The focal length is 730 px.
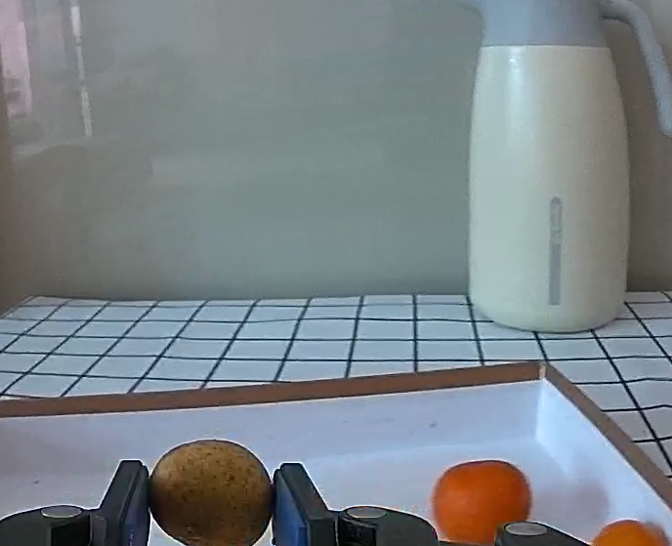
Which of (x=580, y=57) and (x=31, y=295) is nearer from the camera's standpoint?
(x=580, y=57)

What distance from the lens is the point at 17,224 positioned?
0.69 meters

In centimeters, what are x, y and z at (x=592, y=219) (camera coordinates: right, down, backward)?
(19.3, -4.1, -52.3)

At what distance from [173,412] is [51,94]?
434mm

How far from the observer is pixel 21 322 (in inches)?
24.30

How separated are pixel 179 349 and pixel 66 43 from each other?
1.076ft

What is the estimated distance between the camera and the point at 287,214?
2.192ft

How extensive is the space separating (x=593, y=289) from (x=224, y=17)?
0.39 meters

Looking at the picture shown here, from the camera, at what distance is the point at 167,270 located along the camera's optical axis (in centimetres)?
69.2

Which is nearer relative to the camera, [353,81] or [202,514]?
[202,514]

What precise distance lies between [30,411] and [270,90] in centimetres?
38.9

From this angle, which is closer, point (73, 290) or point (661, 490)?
point (661, 490)

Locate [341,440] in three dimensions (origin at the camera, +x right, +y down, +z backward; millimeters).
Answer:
(4, 86, -373)

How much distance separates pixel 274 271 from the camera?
0.68 metres

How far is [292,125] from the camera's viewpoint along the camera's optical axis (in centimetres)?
64.8

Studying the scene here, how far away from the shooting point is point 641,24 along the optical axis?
1.663ft

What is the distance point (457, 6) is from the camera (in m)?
0.61

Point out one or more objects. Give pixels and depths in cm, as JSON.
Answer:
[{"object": "cream thermos jug", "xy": [551, 159], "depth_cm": 51.4}, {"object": "white tray", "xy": [58, 433], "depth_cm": 35.2}, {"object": "checked tablecloth", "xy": [312, 330], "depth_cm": 57.9}, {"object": "brownish-yellow round fruit", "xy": [211, 496], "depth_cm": 13.6}]
